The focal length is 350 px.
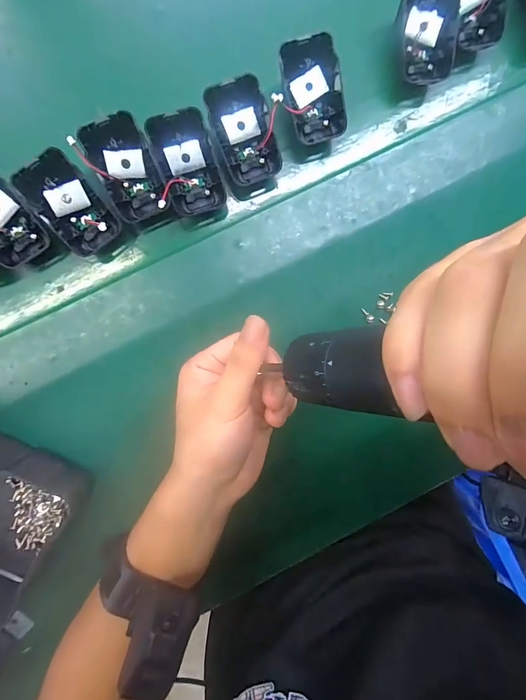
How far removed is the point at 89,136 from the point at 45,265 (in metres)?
0.11

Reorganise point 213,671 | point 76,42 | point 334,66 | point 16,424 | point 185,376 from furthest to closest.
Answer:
point 76,42 → point 213,671 → point 16,424 → point 334,66 → point 185,376

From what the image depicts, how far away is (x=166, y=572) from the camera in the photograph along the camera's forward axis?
9.07 inches

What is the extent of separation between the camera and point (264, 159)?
0.29m

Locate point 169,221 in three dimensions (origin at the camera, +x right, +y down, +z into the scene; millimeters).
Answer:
(-78, -110, 301)

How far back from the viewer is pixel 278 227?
29.6 cm

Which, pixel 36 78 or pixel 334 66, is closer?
pixel 334 66

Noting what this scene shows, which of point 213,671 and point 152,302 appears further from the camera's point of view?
point 213,671

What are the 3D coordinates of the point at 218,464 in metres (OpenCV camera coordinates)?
(-0.026, 0.067, 0.208)

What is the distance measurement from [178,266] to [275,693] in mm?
321

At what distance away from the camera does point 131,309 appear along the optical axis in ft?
0.98

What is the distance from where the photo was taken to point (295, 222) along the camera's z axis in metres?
0.29

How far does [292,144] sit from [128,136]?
0.13m

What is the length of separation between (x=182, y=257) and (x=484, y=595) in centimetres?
34.8

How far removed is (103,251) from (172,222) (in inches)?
2.47

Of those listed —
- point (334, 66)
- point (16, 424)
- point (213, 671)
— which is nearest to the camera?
point (334, 66)

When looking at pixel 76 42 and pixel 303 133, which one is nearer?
pixel 303 133

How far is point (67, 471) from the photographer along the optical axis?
0.957 feet

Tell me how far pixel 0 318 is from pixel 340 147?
32.5 cm

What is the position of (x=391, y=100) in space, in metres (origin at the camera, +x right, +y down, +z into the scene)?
(0.116, -0.224, 0.306)

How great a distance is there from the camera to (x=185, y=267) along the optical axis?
300 millimetres

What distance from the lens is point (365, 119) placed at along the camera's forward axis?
30.6 cm

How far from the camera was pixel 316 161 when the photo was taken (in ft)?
0.99
